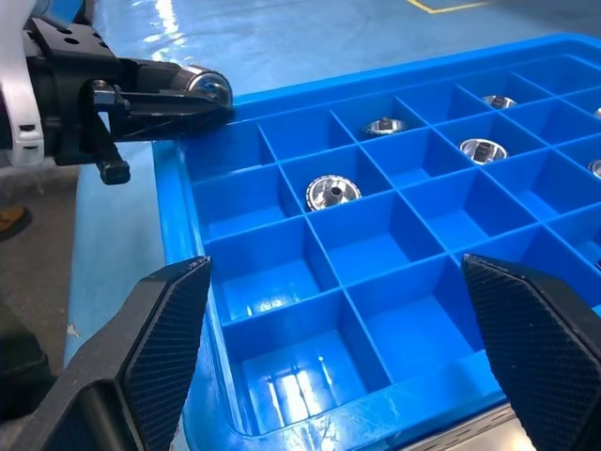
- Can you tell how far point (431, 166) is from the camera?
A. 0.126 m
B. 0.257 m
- B.
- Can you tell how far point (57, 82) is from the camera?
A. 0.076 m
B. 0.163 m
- B.
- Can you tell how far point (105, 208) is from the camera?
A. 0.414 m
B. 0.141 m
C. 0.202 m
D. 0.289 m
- D.
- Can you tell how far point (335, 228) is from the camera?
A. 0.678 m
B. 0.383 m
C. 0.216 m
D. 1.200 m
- C.
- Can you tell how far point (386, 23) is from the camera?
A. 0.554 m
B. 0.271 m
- A.
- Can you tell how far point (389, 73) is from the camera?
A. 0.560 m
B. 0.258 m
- B.
